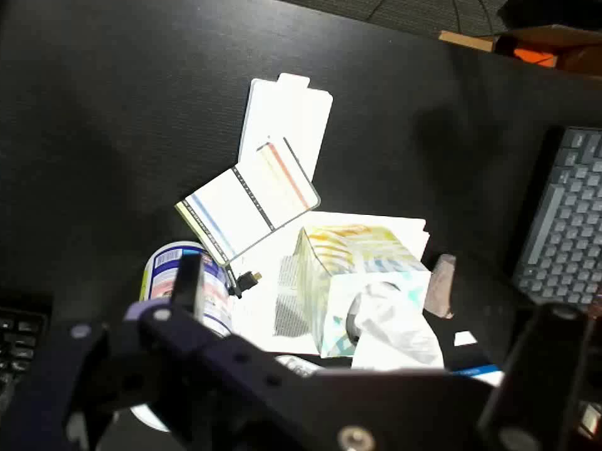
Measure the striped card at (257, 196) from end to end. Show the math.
Real size ~ 14.9 cm
Opposite edges: (198, 235), (301, 168)
Size in the image = sqrt((301 - 198)**2 + (235 - 168)**2) = 123 px
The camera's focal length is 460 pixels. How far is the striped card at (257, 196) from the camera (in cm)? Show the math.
Distance = focal length * real size / size in the image = 460 * 14.9 / 123 = 55.7 cm
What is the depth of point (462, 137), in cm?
58.3
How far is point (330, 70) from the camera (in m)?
0.53
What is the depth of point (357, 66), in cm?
53.0
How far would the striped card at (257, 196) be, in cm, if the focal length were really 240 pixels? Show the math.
Distance = focal length * real size / size in the image = 240 * 14.9 / 123 = 29.1 cm
